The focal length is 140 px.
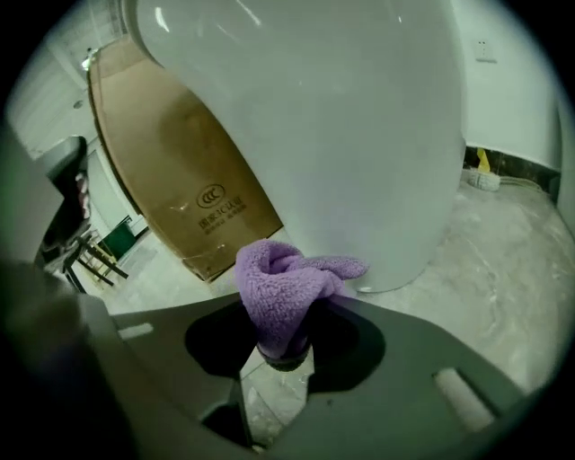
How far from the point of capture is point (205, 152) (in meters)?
0.236

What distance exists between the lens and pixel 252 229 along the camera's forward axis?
0.346m

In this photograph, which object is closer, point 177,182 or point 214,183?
point 177,182

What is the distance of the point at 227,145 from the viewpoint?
258mm

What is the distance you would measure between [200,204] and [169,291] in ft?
1.104

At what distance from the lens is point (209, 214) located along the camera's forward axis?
27.2cm

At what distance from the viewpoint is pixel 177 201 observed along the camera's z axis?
226 mm

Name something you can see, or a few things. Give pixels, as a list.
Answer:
- purple cloth (286, 287)

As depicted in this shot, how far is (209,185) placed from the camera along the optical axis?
25.8cm

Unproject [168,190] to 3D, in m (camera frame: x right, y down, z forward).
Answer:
(-0.228, -0.065, 0.211)

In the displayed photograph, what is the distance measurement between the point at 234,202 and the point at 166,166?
0.162m

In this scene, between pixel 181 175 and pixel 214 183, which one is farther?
pixel 214 183

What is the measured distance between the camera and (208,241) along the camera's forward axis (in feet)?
0.932

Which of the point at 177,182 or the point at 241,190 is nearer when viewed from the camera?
the point at 177,182

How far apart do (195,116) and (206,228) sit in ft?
0.793

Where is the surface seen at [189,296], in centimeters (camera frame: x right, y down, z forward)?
(-25.7, 19.4, 29.0)

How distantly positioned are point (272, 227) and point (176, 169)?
271 mm

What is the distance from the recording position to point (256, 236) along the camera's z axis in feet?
1.174
